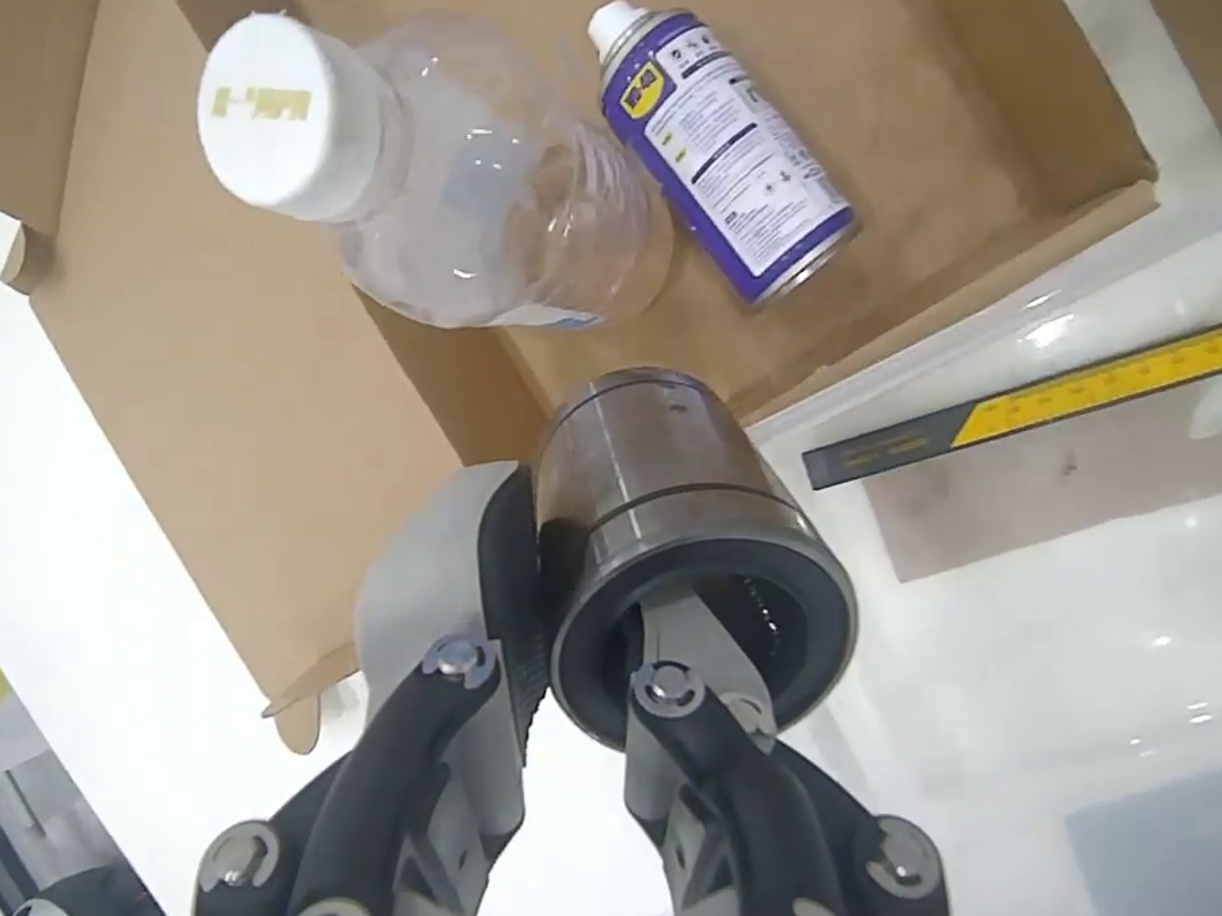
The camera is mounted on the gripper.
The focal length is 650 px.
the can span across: 4.1 centimetres
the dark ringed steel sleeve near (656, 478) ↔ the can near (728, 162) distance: 13.7 centimetres
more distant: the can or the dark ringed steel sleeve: the can
